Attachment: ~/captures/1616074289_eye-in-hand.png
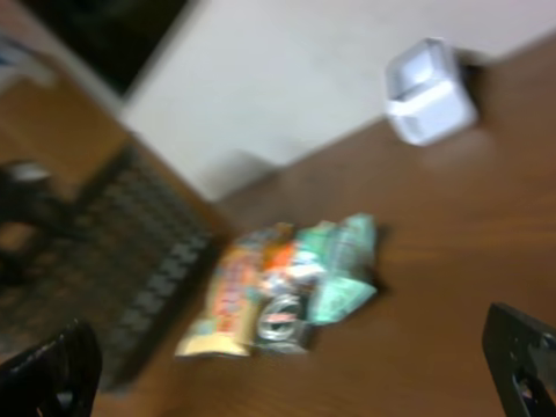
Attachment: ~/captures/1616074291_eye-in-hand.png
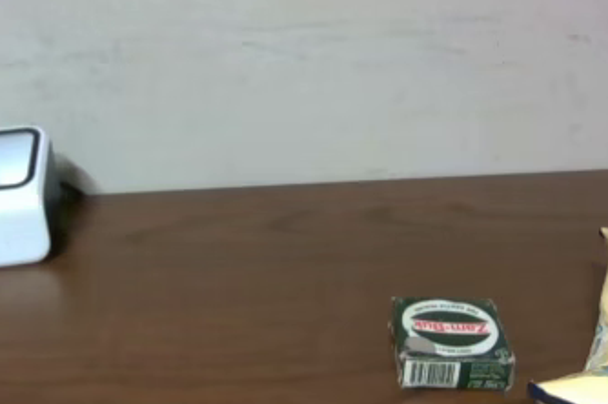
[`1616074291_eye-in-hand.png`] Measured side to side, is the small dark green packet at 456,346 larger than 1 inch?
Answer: Yes.
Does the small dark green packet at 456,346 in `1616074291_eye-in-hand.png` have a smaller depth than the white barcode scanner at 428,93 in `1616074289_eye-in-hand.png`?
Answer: Yes.
